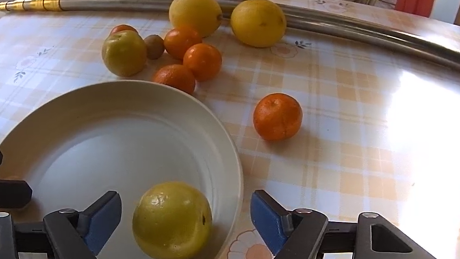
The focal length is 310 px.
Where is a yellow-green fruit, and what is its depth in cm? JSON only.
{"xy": [172, 222], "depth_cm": 15.0}
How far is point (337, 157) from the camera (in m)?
0.221
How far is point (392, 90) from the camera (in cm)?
26.4
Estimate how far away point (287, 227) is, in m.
0.090
